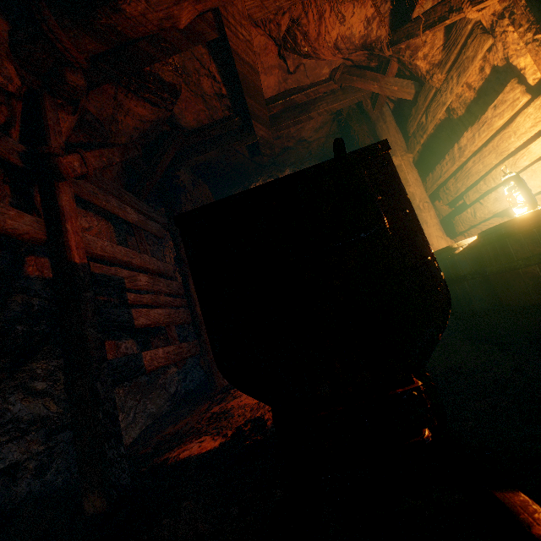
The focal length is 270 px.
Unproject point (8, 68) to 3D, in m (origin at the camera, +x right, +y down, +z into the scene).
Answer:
(-2.24, -1.72, 2.31)

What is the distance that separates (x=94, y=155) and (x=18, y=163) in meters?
0.67

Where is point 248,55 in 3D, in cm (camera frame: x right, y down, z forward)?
(-27, -262, 330)

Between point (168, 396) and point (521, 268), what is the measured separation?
16.0 ft

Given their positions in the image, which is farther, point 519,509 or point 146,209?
point 146,209

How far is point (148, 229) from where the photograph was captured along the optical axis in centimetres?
423

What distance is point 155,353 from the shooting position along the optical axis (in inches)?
131

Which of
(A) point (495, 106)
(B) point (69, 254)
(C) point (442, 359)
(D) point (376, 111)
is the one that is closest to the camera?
(B) point (69, 254)

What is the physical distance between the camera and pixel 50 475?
247 cm

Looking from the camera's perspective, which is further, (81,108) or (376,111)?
(376,111)

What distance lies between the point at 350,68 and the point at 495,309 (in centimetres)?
400

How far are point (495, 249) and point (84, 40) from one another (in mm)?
3919

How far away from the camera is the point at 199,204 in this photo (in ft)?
18.1

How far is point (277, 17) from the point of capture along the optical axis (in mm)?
3389

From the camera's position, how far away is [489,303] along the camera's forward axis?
2.47 m

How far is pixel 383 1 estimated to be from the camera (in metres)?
3.23

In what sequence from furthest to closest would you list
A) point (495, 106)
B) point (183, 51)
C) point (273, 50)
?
point (273, 50)
point (183, 51)
point (495, 106)

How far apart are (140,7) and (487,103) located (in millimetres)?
3668

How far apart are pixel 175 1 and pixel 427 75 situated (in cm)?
312

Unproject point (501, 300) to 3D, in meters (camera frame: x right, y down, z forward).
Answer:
(1.97, 0.26, 2.31)

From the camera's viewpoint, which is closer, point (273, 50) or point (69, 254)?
point (69, 254)

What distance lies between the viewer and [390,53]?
11.9ft

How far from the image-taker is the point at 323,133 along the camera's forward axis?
5805mm
